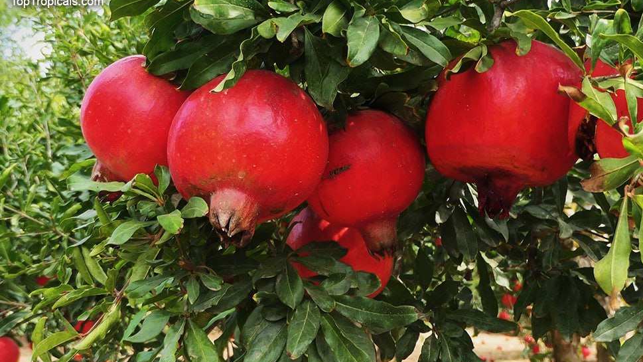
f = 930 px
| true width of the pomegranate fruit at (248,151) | 106 millimeters |
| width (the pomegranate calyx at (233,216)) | 34 millimeters |
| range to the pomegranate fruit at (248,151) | 630 millimeters |
